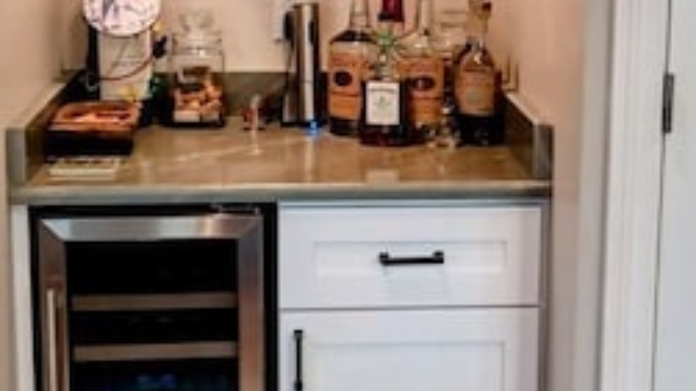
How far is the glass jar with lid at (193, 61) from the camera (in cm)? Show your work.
Edge pixels: (196, 9), (196, 126)
True size ~ 23.7 cm
Size in the image = 126 - 9 = 117 px
Focal length ~ 1260 px
Depth = focal length * true size / size in the image = 1260 * 23.7 / 117 = 255.2 cm
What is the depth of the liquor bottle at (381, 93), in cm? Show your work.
Edge pixels: (387, 27), (379, 146)
True size ~ 22.4 cm
Size in the image = sqrt((387 - 379)**2 + (146 - 27)**2) = 119 px
Depth = focal length * true size / size in the image = 1260 * 22.4 / 119 = 237.2 cm
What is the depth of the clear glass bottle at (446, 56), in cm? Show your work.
Edge pixels: (451, 8), (444, 146)
True size ~ 27.6 cm
Size in the image = sqrt((451 - 444)**2 + (146 - 8)**2) = 138 px
Depth = focal length * true size / size in the image = 1260 * 27.6 / 138 = 252.0 cm
